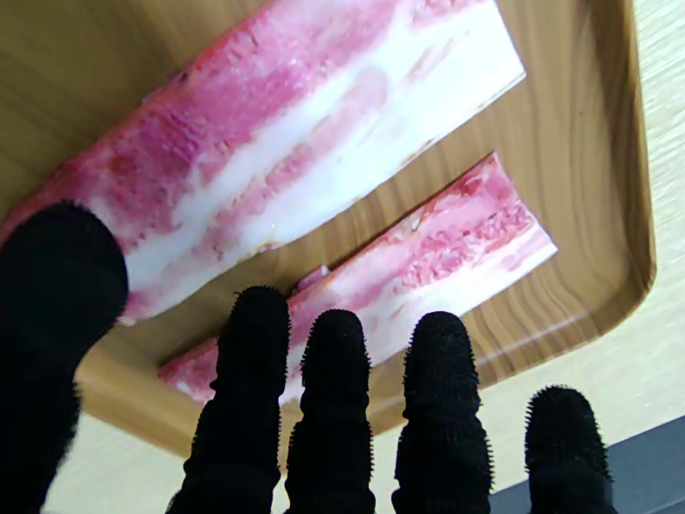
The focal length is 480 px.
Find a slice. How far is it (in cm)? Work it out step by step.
Location: (302, 109)
Edge pixels: (198, 56), (321, 224)
Size in pixels = √((321 - 198)² + (224 - 56)²) = 208 px
True size ≈ 5.9 cm
Distance from the camera = focal length × true size / size in pixels = 480 × 5.9 / 208 = 13.6 cm
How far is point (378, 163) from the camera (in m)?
0.140
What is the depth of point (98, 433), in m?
0.243
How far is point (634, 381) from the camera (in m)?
0.269
